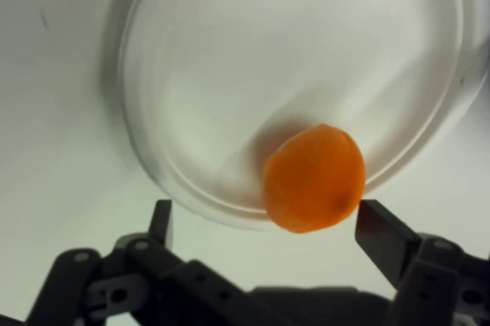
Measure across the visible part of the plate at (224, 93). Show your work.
True size ~ 18.1 cm
Edge pixels: (125, 115), (463, 115)
Size in pixels = 463 - 125 = 338 px
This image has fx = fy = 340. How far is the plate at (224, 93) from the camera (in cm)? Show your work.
Distance = focal length * true size / size in pixels = 340 * 18.1 / 338 = 18.2 cm
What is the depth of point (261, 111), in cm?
18.1
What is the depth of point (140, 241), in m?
0.116
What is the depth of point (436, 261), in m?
0.104
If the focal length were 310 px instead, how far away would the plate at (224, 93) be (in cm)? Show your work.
Distance = focal length * true size / size in pixels = 310 * 18.1 / 338 = 16.6 cm
